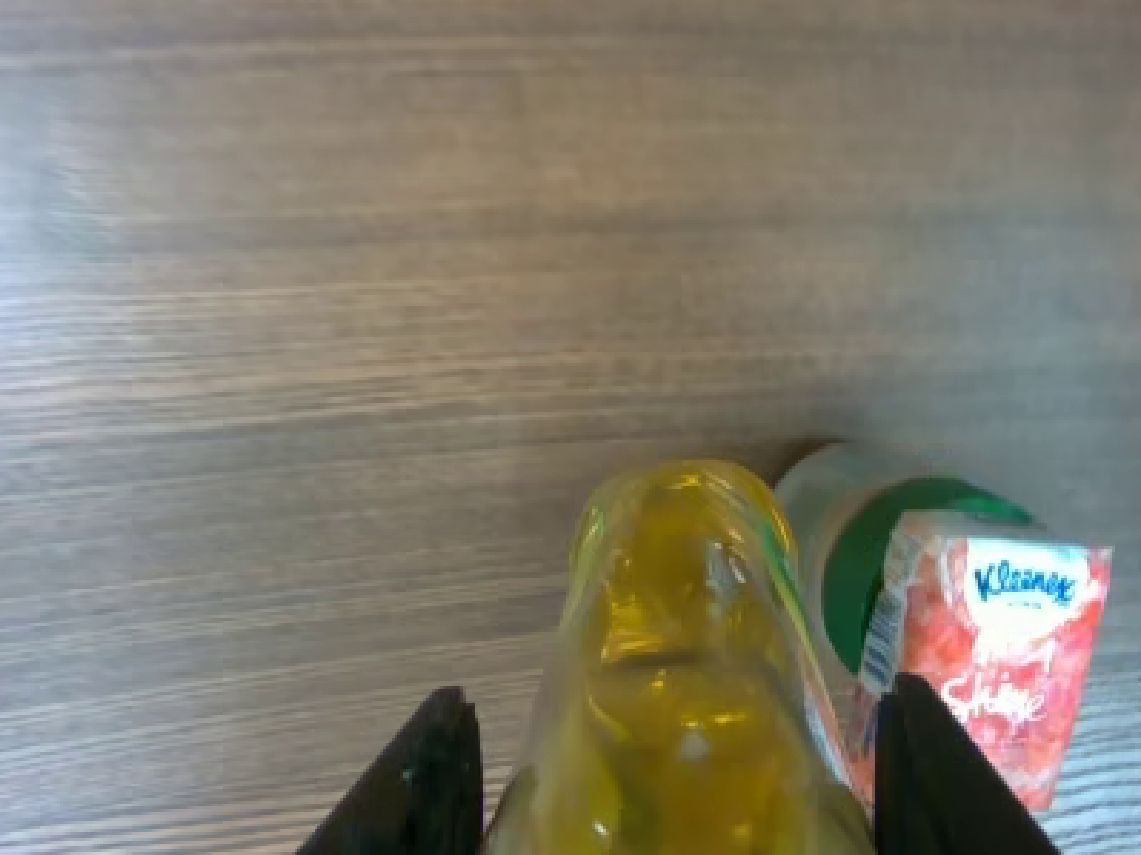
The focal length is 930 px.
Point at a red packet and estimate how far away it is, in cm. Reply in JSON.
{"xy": [988, 607], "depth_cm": 22.4}
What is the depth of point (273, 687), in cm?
29.5
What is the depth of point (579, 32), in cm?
28.9
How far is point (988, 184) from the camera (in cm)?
33.1
